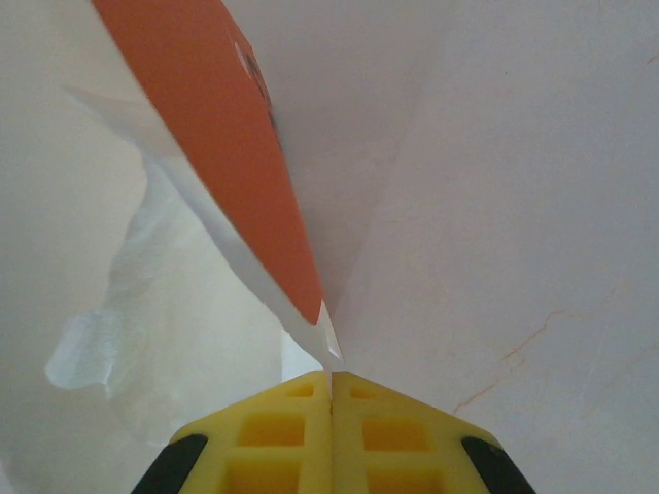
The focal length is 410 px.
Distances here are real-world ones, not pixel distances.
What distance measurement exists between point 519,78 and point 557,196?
5.4 cm

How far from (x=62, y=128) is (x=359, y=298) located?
5.41 inches

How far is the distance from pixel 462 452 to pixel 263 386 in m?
0.12

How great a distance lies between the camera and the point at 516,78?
0.18 m

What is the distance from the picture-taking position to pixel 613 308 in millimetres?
181

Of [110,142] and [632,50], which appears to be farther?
[632,50]

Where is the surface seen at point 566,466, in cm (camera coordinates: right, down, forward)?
(10.8, 9.9, 18.0)

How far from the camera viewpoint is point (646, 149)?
0.596 ft

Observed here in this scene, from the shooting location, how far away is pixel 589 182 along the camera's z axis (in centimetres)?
17.9

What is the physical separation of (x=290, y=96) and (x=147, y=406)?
0.14 m

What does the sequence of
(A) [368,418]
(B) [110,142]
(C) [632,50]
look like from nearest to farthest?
(A) [368,418]
(B) [110,142]
(C) [632,50]

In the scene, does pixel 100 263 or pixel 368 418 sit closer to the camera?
pixel 368 418

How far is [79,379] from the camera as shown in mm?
161

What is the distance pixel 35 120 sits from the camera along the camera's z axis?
157 millimetres

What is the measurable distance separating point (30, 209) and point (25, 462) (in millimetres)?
101

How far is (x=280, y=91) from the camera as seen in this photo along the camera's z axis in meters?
0.17

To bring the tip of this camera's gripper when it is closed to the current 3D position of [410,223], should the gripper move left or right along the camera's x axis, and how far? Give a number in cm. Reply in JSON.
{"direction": "right", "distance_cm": 3.4}

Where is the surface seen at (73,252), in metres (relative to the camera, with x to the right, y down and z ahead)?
(-0.101, 0.002, 0.159)

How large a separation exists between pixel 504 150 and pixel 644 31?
8.6cm

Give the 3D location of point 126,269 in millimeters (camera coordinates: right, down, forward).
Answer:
(-81, 9, 162)

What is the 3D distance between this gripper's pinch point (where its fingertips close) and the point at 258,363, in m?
0.08

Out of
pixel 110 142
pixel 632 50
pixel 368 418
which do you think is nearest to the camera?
pixel 368 418

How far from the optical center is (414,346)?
0.567 feet

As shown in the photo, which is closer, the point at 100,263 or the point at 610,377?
the point at 100,263

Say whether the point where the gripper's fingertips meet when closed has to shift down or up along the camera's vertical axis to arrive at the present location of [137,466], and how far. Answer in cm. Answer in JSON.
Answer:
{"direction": "down", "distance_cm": 5.7}

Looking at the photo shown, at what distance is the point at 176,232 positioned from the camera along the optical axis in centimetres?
16.5

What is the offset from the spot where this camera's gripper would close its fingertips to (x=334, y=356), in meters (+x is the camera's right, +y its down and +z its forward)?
(0.001, 0.012, 0.076)
